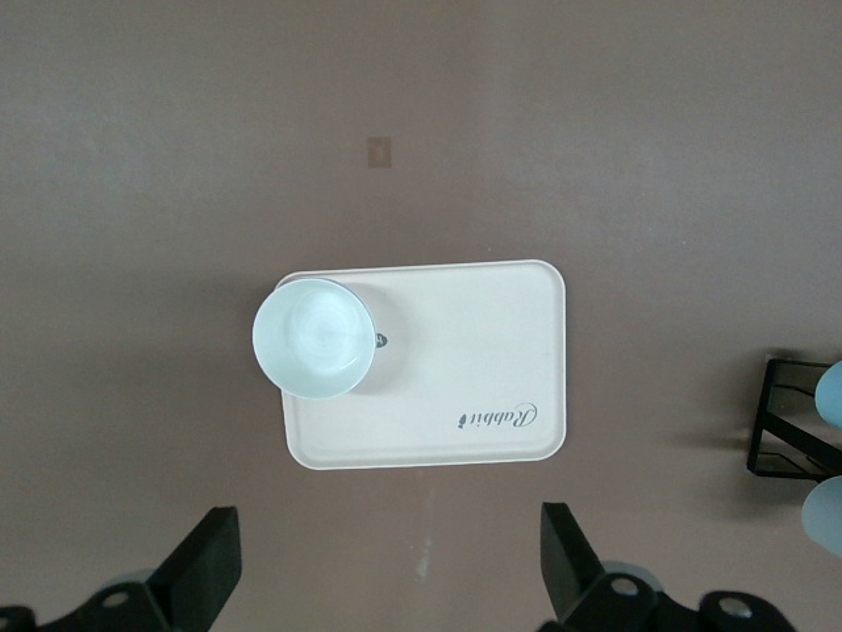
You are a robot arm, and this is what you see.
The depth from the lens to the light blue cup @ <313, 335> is 53.8 centimetres.
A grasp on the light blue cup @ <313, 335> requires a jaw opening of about 11.8 centimetres.
